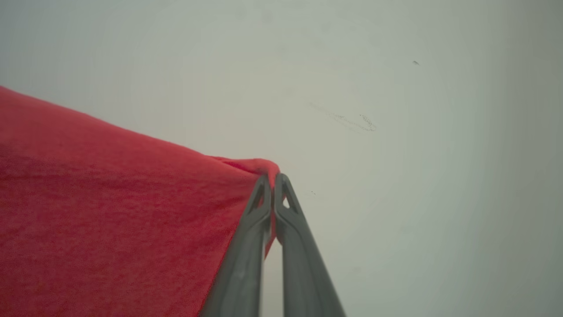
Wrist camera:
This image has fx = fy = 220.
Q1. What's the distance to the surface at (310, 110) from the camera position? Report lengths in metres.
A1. 0.310

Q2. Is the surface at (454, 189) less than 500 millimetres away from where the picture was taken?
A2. Yes

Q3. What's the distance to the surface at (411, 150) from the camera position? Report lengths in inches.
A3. 11.6

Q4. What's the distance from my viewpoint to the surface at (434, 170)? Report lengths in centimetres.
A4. 29.1

